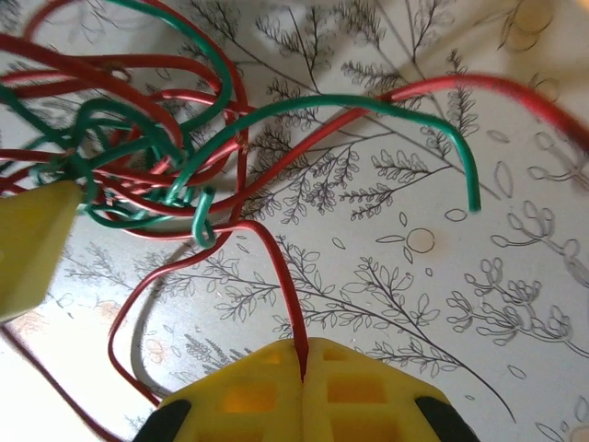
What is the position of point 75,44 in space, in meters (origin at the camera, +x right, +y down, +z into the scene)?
(-0.083, -0.066, 0.132)

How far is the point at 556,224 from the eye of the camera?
10.8cm

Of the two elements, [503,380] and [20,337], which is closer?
[503,380]

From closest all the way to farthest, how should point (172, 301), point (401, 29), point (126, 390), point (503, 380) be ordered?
point (401, 29) < point (503, 380) < point (172, 301) < point (126, 390)

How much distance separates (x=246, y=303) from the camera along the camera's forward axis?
0.15m

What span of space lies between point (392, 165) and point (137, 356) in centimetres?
14.9

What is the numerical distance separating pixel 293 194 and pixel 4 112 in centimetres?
13.0

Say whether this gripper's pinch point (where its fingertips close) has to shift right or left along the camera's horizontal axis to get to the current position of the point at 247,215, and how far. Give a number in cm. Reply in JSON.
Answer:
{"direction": "left", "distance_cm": 2.0}

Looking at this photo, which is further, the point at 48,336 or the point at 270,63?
the point at 48,336

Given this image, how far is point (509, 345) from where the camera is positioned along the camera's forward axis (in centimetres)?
12.3

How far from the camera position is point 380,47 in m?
0.11

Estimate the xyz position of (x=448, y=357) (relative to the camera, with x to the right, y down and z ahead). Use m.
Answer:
(0.055, 0.050, 0.130)

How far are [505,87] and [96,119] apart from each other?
132mm

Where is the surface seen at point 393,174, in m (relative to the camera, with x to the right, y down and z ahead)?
(0.031, -0.015, 0.116)

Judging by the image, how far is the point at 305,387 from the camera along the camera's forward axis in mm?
67

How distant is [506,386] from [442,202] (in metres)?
0.07

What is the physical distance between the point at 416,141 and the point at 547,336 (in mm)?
79

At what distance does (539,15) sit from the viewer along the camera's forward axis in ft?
0.31

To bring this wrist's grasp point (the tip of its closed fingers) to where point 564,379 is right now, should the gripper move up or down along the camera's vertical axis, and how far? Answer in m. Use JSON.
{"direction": "down", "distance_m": 0.019}

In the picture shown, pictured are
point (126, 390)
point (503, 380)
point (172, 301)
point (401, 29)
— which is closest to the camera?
point (401, 29)

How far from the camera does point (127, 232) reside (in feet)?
0.50

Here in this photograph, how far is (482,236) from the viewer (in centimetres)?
11.4

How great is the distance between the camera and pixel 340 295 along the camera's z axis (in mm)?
134

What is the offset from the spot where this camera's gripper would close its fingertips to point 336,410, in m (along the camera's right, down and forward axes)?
(0.005, -0.004, -0.033)

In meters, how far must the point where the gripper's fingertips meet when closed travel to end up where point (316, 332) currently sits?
0.05

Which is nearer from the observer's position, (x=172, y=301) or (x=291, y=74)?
(x=291, y=74)
